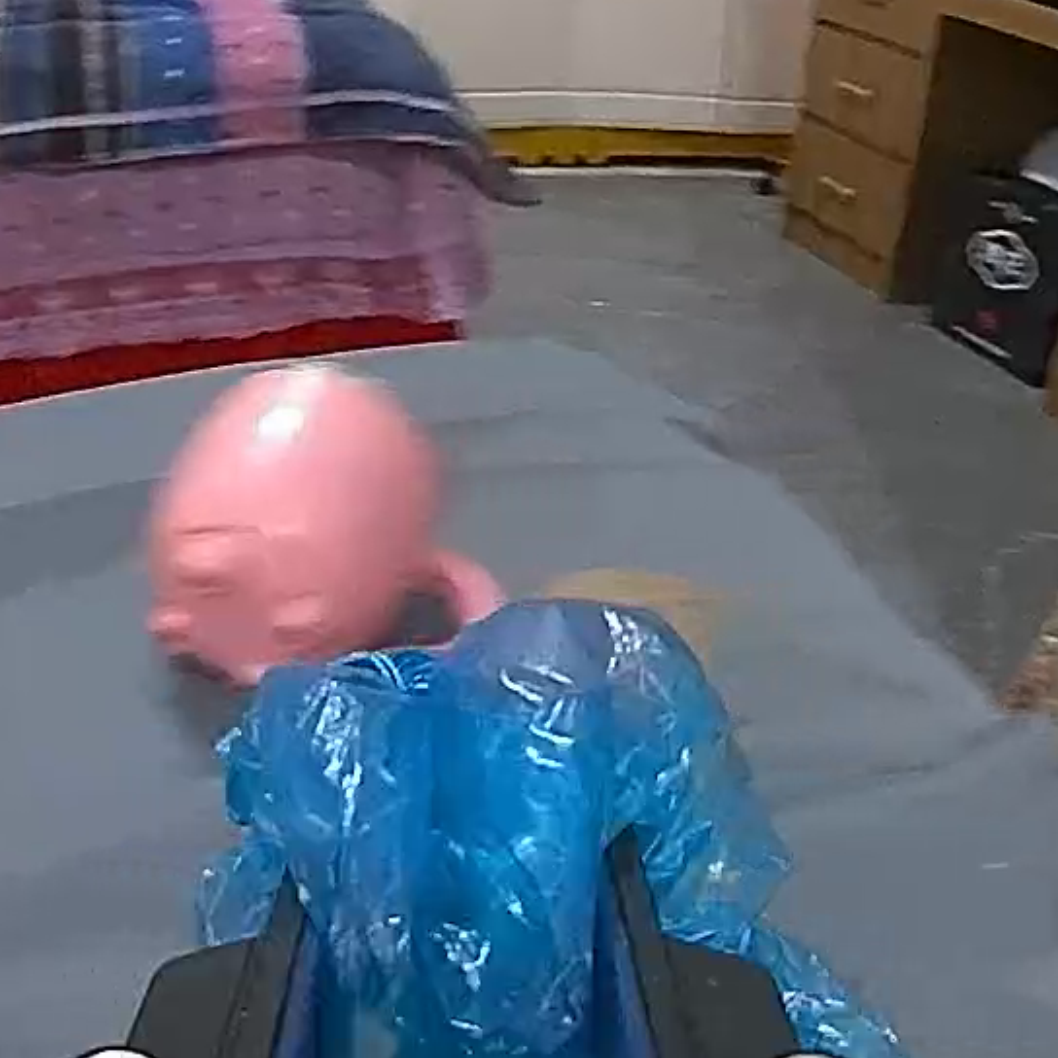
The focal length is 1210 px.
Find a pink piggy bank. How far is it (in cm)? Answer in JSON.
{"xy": [290, 533], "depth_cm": 31.4}
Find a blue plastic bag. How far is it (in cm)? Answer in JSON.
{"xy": [442, 806], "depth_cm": 10.9}
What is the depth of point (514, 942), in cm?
10.1
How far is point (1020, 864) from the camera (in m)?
0.292
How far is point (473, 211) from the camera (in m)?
1.206
